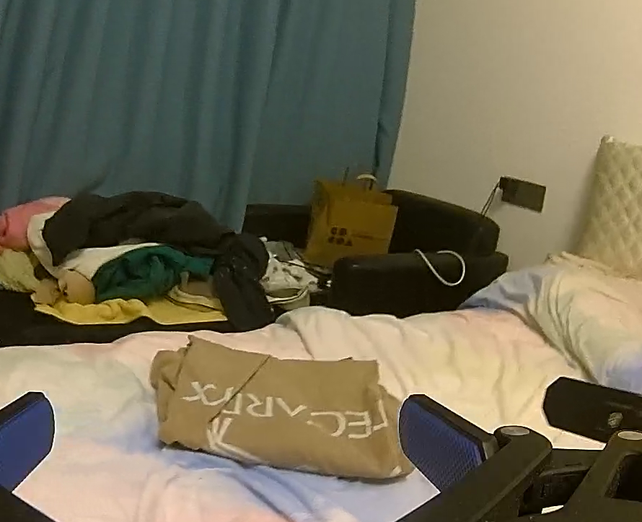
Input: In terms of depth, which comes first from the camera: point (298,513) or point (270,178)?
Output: point (298,513)
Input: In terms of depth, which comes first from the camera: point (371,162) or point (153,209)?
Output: point (153,209)
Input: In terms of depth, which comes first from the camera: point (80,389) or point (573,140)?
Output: point (80,389)
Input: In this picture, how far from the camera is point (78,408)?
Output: 0.52 metres
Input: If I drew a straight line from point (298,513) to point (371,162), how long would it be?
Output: 1.77 metres
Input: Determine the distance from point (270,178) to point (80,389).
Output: 1.37 metres
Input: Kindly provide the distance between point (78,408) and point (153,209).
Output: 0.82 metres
